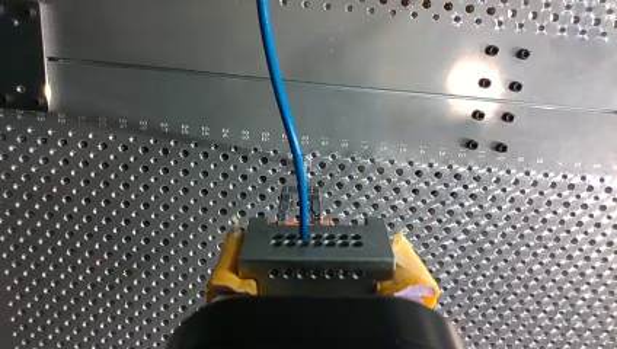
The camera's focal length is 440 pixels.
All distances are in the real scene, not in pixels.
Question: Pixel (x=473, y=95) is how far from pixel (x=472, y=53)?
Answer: about 4 cm

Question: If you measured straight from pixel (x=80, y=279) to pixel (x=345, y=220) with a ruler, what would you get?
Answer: about 30 cm

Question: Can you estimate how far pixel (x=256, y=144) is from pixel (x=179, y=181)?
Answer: about 9 cm

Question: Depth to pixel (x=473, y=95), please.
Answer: about 43 cm

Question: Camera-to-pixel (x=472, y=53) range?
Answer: about 42 cm

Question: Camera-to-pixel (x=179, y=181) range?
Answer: about 45 cm

